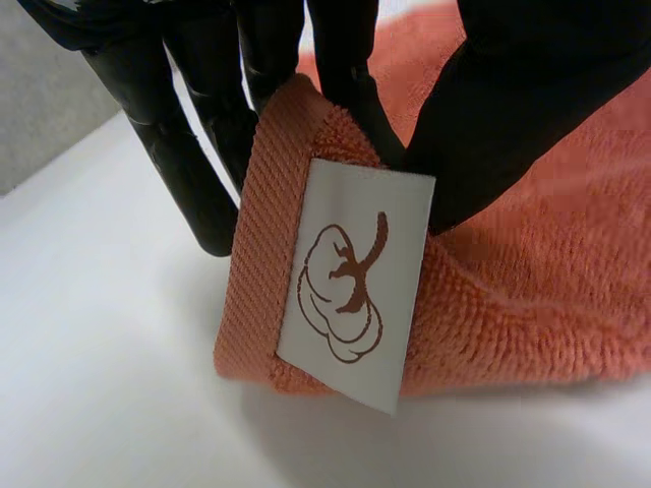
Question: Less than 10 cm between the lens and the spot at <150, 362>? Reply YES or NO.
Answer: NO.

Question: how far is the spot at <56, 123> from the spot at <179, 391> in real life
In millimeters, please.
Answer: About 497 mm.

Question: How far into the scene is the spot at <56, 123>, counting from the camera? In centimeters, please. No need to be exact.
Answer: About 54 cm.

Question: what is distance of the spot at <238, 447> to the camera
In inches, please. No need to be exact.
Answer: About 7 in.

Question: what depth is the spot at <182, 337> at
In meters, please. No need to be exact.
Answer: About 0.24 m.

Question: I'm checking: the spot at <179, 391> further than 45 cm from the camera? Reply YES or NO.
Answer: NO.

